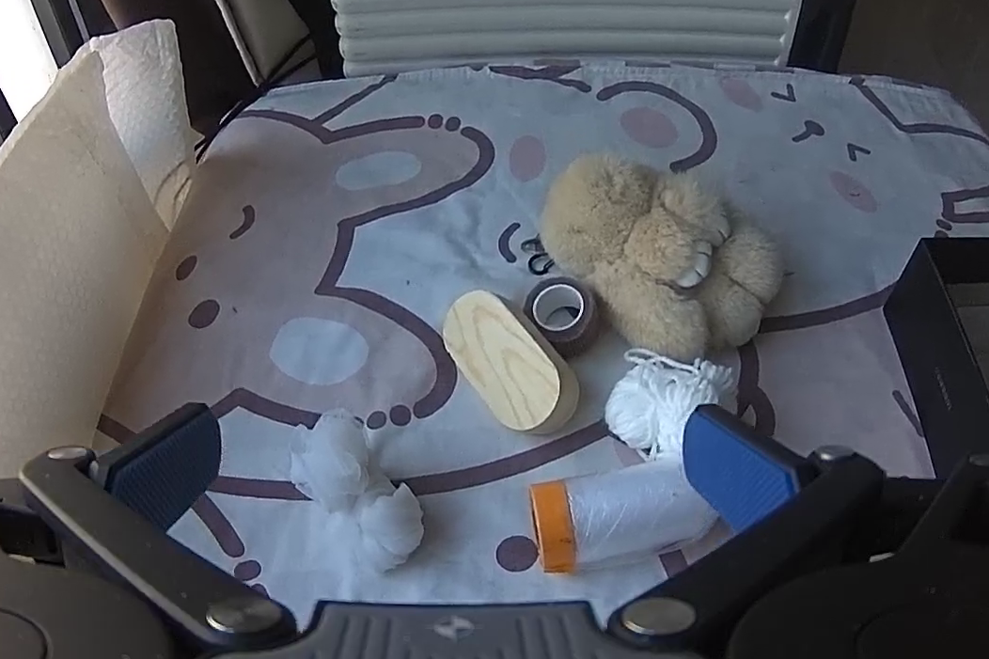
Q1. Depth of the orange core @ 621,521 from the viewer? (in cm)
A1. 30 cm

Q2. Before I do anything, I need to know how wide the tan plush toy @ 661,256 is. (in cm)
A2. 10 cm

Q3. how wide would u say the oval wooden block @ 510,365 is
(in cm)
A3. 5 cm

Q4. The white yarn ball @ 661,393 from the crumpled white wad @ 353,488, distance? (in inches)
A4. 6 in

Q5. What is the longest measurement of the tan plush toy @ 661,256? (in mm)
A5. 150 mm

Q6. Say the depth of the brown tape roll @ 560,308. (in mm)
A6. 413 mm

